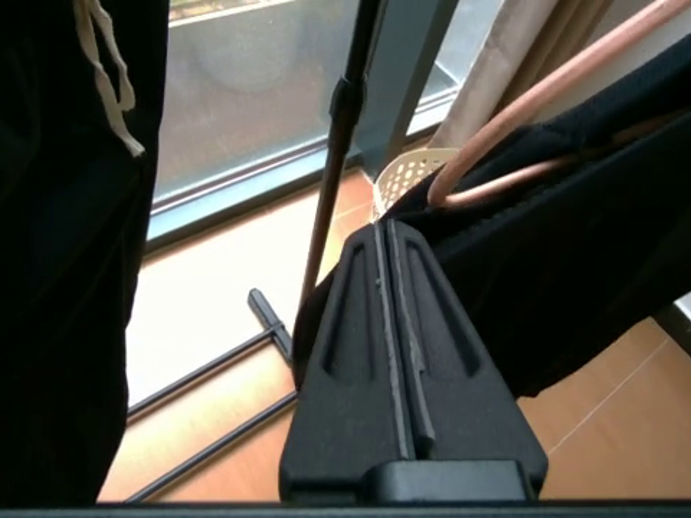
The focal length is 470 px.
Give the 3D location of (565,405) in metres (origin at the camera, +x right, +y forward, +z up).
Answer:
(0.579, 1.216, -0.385)

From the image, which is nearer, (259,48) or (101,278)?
(101,278)

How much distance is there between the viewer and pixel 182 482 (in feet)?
3.199

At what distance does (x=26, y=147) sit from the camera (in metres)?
0.188

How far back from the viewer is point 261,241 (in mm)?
1323

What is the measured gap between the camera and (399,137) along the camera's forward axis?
1.373m

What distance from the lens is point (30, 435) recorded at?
28.7 cm

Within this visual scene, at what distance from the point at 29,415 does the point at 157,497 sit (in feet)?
2.663

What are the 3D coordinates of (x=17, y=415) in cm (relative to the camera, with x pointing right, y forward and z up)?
(-19.3, 27.3, -9.2)

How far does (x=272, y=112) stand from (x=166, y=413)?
0.800 m

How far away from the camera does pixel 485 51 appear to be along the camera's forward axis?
114.8 cm

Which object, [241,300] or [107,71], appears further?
[241,300]

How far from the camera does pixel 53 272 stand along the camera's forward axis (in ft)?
0.849

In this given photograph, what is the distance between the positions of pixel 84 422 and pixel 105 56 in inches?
10.34

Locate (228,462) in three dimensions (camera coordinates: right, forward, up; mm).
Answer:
(-255, 1010, -443)

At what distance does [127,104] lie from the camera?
340mm

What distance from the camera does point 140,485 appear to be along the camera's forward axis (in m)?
0.959

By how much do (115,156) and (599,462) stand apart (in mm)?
1273

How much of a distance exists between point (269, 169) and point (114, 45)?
3.540ft

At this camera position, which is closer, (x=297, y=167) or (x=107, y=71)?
(x=107, y=71)

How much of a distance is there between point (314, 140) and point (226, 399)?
2.598 ft
